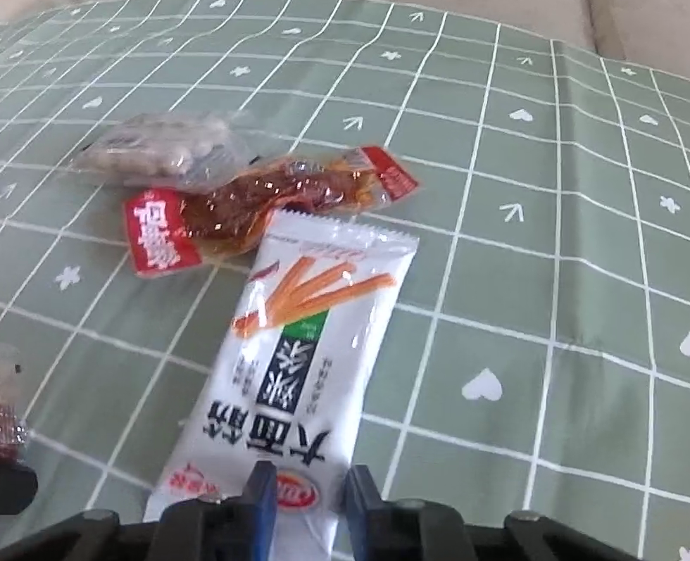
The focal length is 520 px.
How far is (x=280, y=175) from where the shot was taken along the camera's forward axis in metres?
0.243

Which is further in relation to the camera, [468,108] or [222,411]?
[468,108]

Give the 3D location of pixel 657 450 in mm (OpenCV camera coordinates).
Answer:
(119, 59, 167)

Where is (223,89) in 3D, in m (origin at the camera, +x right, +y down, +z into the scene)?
(-0.078, -0.129, 0.330)

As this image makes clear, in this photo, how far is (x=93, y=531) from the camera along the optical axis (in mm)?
74

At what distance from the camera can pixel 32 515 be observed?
0.496 ft

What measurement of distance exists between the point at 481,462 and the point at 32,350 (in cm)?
18.7

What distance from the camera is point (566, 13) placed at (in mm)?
461

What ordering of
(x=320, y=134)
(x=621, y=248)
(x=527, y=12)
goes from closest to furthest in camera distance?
(x=621, y=248)
(x=320, y=134)
(x=527, y=12)

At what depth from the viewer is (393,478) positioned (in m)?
0.164

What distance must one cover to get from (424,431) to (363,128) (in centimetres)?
18.3

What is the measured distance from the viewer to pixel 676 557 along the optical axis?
140mm

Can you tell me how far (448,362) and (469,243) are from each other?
0.213ft

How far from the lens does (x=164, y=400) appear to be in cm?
18.3

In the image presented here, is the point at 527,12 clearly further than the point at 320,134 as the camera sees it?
Yes

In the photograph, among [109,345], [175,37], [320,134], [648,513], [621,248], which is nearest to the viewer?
[648,513]

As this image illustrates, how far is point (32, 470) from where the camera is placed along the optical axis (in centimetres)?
15.1

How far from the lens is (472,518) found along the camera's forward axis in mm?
154

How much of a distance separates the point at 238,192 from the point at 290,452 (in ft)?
0.406

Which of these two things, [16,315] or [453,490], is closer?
[453,490]

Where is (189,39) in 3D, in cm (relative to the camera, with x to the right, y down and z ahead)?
(-12.4, -20.6, 39.6)

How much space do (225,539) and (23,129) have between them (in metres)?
0.355

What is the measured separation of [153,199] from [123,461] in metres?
0.124
